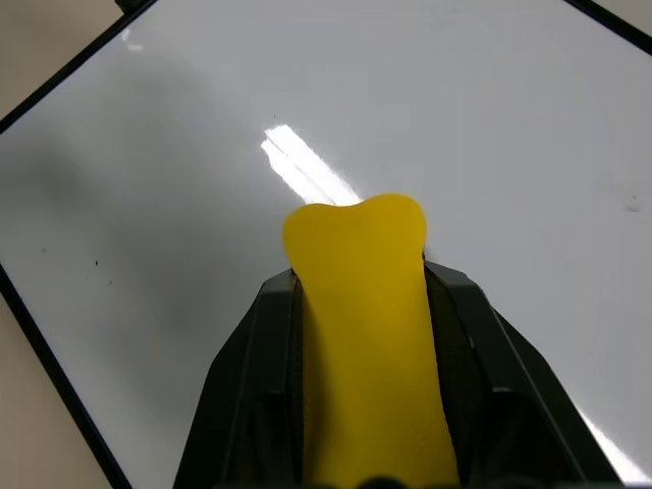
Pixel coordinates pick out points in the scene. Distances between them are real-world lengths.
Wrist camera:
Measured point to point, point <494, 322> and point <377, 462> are 0.034 metres apart.
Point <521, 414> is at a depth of 0.061 metres.
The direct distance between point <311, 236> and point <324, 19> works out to 0.104 metres.
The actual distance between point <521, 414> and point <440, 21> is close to 0.137 metres.
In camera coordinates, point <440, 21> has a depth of 0.145 metres.
